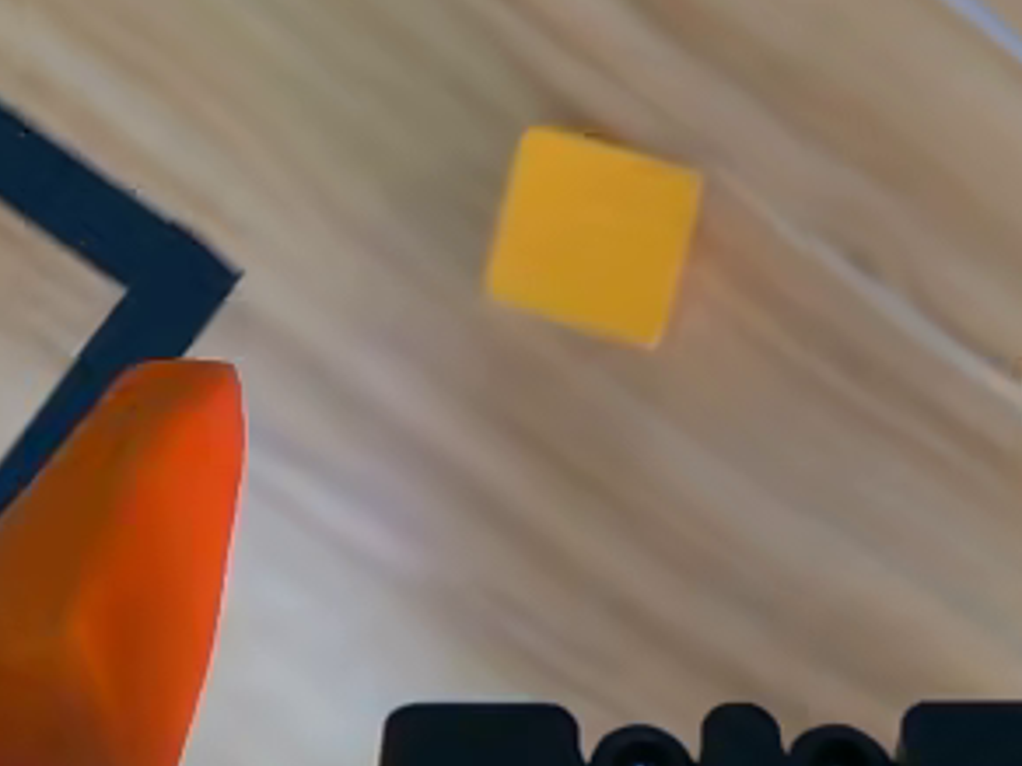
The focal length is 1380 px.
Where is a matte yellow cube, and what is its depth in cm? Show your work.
Position in the image: (596, 222)
Edges: (500, 211), (683, 259)
Size in the image = sqrt((683 - 500)**2 + (259 - 211)**2) = 189 px
True size ~ 3.9 cm
Distance from the camera = focal length * true size / size in the image = 1380 * 3.9 / 189 = 28.5 cm
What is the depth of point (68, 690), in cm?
10.1
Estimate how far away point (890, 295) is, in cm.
33.1
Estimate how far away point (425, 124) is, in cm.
32.2
